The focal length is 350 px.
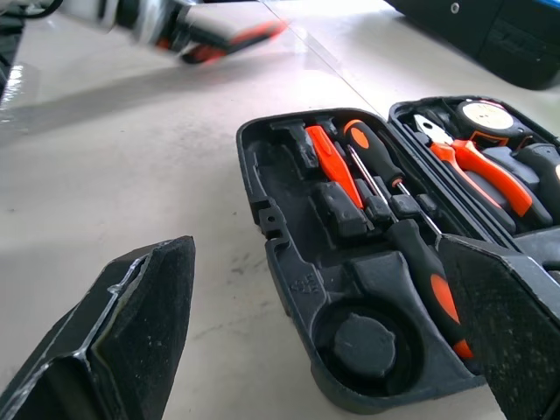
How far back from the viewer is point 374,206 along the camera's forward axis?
23.9 centimetres

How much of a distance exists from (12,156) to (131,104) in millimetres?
120

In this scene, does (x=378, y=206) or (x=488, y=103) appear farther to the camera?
(x=488, y=103)

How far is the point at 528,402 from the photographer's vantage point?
0.064 m

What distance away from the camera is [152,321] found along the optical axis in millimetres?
69

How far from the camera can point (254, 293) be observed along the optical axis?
8.49 inches

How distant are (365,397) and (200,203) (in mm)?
173

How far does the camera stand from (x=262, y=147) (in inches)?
11.62

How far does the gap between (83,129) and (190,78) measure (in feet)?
0.441

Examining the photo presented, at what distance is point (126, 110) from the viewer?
354 mm

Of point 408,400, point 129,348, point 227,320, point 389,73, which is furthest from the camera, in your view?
point 389,73

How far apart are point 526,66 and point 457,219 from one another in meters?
0.290

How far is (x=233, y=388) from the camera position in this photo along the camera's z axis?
0.177 m

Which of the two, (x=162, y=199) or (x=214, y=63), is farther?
(x=214, y=63)

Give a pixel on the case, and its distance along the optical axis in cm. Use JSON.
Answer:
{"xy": [350, 263], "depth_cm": 21.3}

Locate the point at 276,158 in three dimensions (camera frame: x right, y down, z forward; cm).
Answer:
(-0.1, -4.5, 28.9)

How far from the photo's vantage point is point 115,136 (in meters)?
0.323

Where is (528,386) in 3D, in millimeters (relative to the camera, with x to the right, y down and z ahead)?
(47, 32, 64)
